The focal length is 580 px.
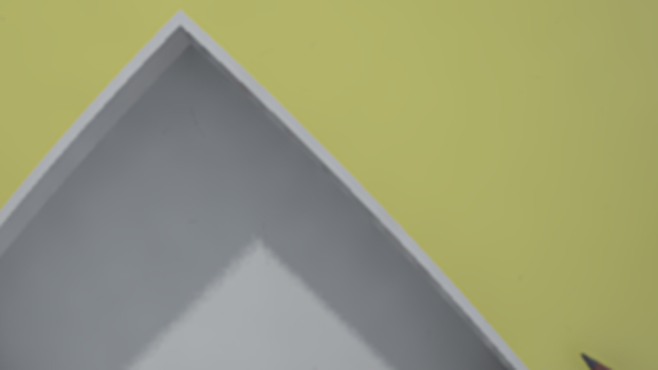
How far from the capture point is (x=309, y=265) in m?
0.221

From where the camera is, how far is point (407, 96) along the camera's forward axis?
0.734 feet

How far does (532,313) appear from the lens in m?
0.243

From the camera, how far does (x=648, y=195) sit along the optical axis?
9.75 inches

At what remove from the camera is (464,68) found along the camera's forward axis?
22.6 cm

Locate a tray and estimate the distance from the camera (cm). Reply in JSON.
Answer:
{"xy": [212, 328], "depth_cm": 21.8}

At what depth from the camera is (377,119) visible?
22.3 centimetres

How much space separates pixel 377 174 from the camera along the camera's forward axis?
225 millimetres

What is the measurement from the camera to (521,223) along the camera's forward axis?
0.779 feet
